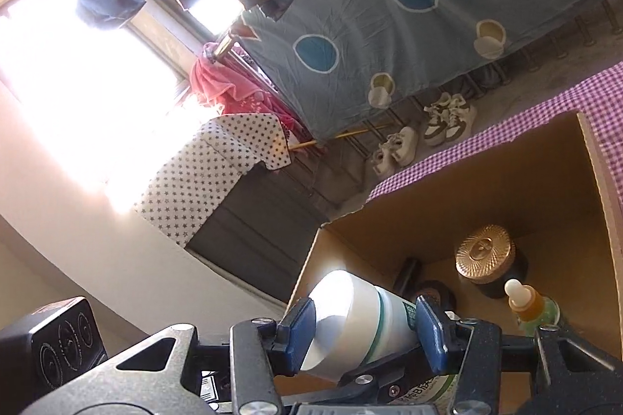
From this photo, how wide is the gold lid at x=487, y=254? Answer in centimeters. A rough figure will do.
5 centimeters
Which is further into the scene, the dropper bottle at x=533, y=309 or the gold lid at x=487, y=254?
The gold lid
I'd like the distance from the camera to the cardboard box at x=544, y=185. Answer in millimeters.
284 millimeters
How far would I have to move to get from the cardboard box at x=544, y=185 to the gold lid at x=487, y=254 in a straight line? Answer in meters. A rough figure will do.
0.08 meters
